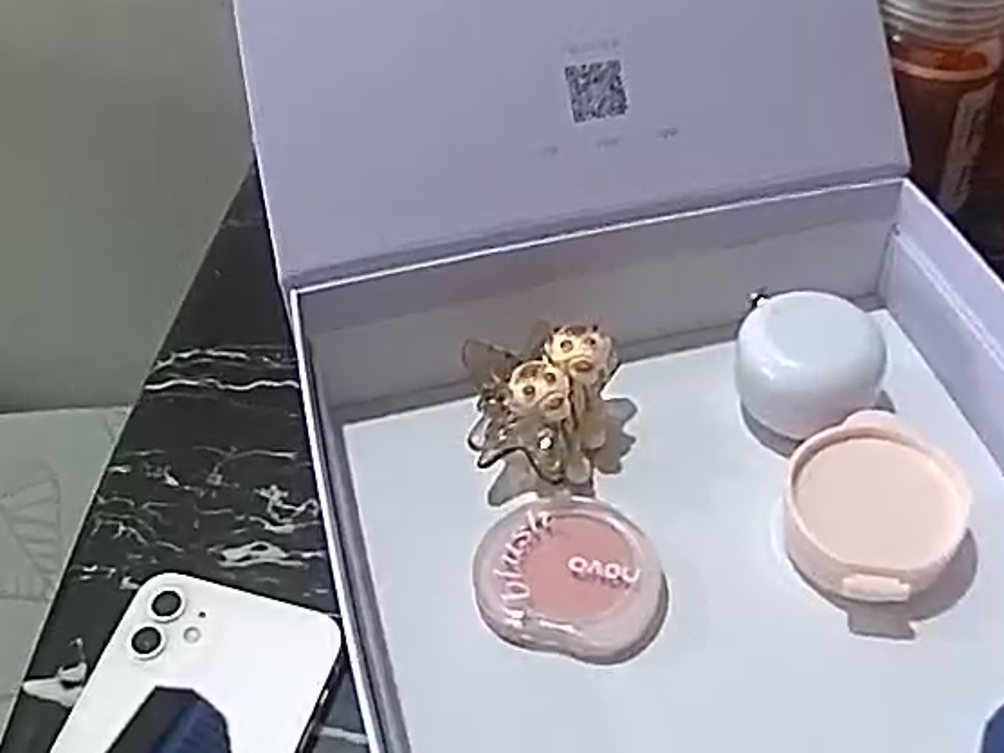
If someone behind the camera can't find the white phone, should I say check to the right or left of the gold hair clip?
Left
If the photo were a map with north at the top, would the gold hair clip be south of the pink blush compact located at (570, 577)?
No
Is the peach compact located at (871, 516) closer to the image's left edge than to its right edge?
No
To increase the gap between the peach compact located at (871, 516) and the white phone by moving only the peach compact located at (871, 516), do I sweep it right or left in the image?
Right
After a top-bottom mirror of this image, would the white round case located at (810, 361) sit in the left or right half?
Right
